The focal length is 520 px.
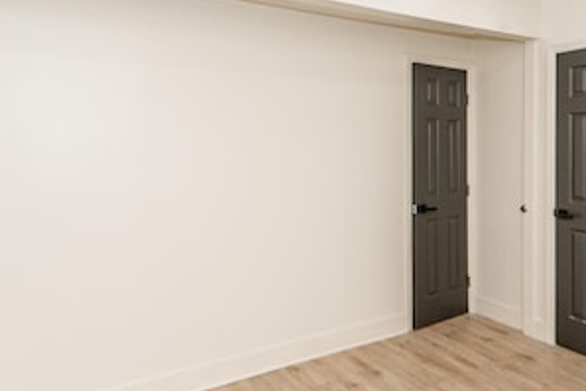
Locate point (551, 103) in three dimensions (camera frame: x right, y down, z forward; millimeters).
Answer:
(1879, -669, 3481)

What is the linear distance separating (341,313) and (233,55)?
1907mm

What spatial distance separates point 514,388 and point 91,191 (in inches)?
104

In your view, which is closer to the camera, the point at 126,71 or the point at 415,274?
the point at 126,71

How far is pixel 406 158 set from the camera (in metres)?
3.93

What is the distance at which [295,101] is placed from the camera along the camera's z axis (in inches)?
139

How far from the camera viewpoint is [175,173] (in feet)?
10.7

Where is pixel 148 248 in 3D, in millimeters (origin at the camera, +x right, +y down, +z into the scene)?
(-771, 296, 3216)

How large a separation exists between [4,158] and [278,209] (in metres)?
1.47

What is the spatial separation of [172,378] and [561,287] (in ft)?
8.61

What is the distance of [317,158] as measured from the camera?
3.64 meters

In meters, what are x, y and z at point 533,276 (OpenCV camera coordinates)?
(1.82, 0.61, 3.67)

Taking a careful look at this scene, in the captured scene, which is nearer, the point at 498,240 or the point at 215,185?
the point at 215,185

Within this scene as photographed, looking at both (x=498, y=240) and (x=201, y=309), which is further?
(x=498, y=240)

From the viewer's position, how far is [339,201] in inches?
148

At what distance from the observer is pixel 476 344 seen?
3.68 m

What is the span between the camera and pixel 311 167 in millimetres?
3632

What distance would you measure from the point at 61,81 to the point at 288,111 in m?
1.26

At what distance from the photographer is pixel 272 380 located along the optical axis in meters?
3.42

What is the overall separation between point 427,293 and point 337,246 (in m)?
0.92

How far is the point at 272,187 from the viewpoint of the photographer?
352 centimetres
